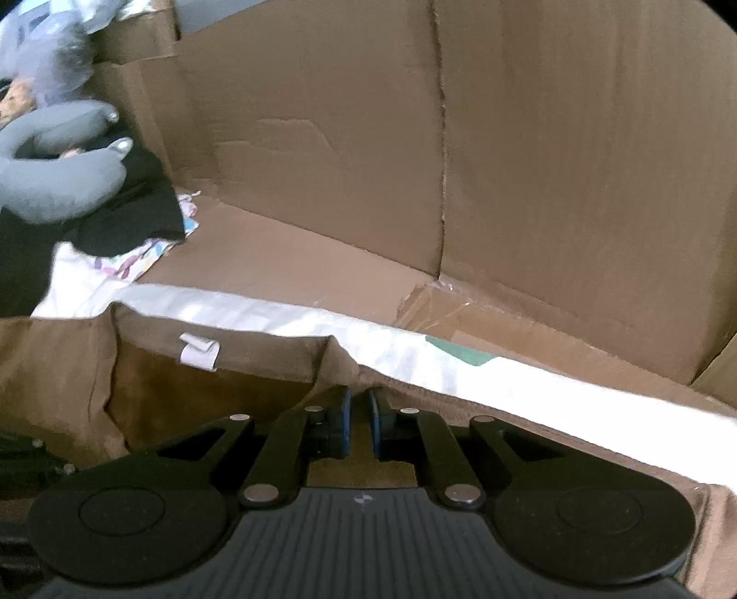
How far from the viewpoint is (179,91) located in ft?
0.867

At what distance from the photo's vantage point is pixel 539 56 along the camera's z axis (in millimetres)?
105

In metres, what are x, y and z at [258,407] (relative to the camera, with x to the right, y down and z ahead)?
(-0.050, 0.040, 0.142)

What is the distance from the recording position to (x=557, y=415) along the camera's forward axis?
138 millimetres

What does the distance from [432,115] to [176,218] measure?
287 millimetres

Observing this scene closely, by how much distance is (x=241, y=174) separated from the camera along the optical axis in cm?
30.5

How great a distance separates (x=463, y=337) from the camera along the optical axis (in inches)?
7.94

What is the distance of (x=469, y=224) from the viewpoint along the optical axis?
0.189 metres

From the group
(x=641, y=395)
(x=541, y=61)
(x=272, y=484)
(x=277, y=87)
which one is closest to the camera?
(x=272, y=484)

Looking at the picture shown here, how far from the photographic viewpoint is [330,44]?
0.161m

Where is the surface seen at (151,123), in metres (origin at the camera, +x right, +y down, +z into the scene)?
(-0.276, -0.243, 0.312)

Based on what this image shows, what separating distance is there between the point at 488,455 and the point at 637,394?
14.2 centimetres

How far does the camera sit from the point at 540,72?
4.31 inches

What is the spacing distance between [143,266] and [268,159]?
0.161 meters

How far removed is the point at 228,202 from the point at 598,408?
395 millimetres

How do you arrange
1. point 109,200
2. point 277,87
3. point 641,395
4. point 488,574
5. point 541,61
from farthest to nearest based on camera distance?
point 109,200
point 277,87
point 641,395
point 541,61
point 488,574

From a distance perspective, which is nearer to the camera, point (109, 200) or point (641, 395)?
point (641, 395)

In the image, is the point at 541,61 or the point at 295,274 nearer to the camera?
the point at 541,61

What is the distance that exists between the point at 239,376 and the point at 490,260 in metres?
0.154

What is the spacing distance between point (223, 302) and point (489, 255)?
17.5 cm

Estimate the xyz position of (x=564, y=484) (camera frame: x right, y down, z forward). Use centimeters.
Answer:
(3.9, 3.3, 5.5)

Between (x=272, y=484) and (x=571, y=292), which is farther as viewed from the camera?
(x=571, y=292)

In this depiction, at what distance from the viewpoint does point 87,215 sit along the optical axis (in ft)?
0.839
